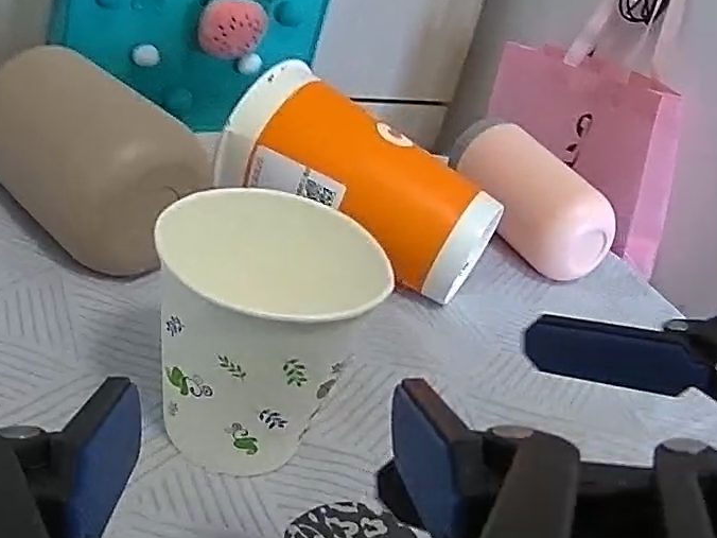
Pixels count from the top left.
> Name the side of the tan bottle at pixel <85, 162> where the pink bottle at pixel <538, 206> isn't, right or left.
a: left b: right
a: left
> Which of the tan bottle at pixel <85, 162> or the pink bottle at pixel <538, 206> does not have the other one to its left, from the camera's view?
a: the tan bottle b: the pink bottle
a: the tan bottle
